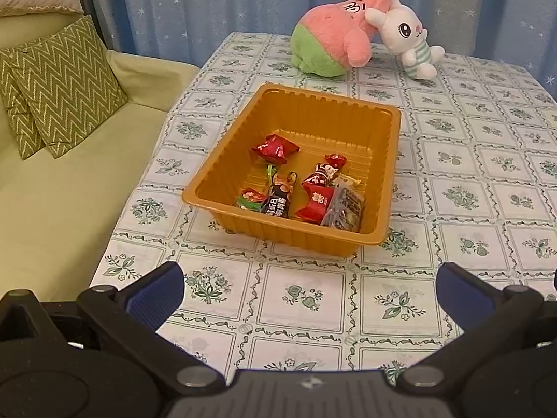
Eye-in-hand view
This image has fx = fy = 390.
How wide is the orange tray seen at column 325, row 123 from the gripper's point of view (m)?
Approx. 0.215 meters
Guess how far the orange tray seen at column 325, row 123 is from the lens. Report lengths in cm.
Approx. 58.7 centimeters
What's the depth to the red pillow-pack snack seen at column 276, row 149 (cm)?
Approx. 52.0 centimeters
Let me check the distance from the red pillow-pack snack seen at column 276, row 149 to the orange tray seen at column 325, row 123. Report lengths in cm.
Approx. 10.6 centimeters
